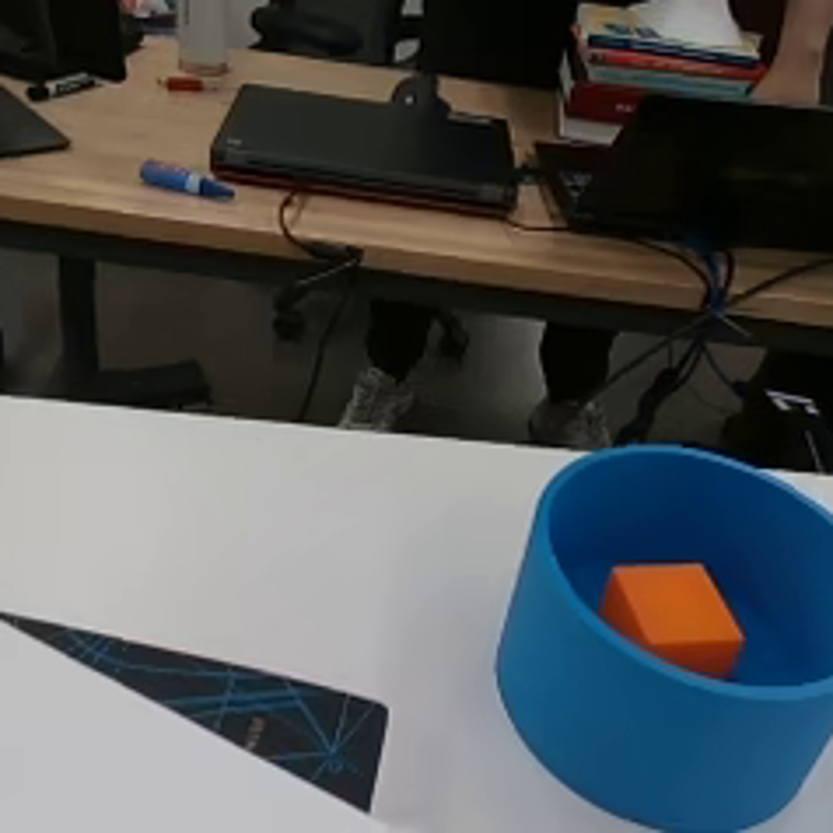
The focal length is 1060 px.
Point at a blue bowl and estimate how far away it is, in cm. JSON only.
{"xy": [659, 719], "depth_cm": 46.2}
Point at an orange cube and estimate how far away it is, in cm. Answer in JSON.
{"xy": [677, 617], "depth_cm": 52.6}
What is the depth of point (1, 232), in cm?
121.6
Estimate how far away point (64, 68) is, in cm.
147.3
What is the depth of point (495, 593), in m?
0.614
